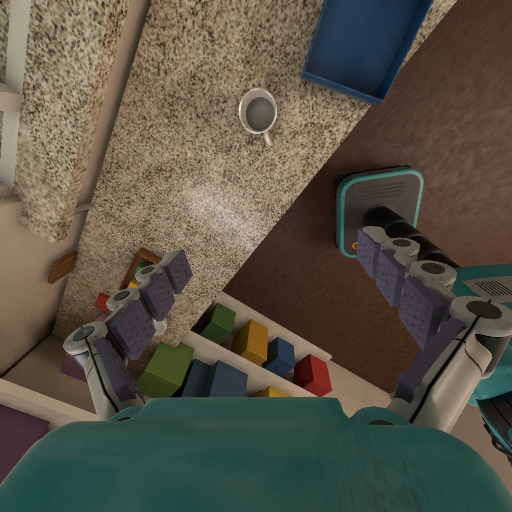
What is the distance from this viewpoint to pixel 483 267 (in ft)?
2.223

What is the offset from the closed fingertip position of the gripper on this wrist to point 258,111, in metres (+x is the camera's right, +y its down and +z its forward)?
(-0.001, -0.386, 0.434)

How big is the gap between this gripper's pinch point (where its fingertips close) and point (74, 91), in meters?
0.537

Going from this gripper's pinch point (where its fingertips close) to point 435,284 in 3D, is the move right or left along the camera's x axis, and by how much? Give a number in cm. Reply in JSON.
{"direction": "right", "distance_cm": 5.9}

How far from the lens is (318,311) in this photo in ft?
6.928

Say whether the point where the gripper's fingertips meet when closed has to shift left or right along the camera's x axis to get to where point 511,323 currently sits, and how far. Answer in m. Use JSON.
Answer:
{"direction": "right", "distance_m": 0.064}

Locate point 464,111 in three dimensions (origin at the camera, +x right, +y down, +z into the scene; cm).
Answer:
(122.5, -84.9, 127.7)

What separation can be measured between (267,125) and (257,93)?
85mm

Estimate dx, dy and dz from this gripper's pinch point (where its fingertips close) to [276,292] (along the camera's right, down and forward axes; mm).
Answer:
(184, 344, 1890)

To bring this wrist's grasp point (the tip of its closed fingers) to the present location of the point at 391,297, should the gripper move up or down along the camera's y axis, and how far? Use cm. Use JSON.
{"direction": "down", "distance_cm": 2.1}

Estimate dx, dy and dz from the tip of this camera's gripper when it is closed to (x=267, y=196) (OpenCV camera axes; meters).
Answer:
(0.029, -0.189, 0.548)

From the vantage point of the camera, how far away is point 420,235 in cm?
100.3

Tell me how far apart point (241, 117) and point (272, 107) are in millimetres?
113

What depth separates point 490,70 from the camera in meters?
1.183

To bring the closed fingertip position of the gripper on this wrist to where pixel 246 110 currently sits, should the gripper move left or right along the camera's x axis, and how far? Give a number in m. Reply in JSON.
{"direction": "left", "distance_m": 0.034}

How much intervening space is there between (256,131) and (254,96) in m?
0.080

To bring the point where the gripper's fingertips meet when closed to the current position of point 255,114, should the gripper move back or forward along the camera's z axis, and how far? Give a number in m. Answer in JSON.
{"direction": "forward", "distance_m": 0.438}

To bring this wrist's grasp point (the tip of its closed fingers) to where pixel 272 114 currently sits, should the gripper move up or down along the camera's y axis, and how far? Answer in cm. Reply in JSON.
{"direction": "up", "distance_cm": 37.8}

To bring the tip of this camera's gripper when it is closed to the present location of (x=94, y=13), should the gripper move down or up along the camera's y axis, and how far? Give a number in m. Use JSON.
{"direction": "up", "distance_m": 0.396}

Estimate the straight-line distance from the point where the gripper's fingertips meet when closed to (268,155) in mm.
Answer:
572
